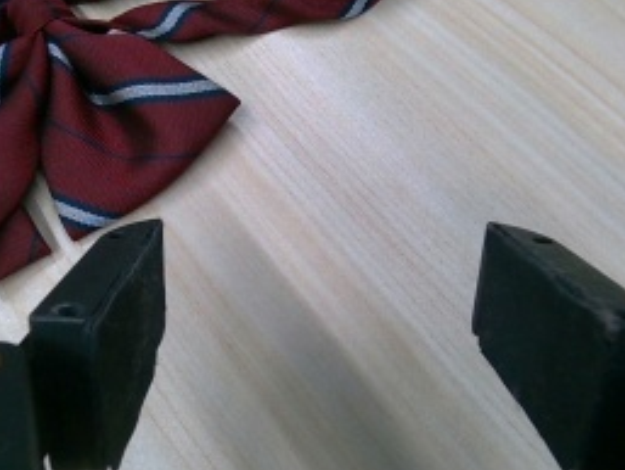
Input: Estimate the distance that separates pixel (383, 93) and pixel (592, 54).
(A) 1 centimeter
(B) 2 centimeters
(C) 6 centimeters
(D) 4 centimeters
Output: (C) 6 centimeters
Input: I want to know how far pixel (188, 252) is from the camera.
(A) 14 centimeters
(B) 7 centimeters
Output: (A) 14 centimeters
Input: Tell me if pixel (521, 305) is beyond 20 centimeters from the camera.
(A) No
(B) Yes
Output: (A) No
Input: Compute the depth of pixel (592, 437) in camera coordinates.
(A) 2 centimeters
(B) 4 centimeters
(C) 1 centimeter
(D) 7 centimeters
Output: (D) 7 centimeters
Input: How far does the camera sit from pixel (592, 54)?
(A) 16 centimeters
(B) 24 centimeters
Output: (A) 16 centimeters
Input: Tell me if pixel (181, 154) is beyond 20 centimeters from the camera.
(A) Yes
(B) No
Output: (B) No
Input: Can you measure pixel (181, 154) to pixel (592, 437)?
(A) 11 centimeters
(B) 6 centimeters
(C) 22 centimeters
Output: (A) 11 centimeters
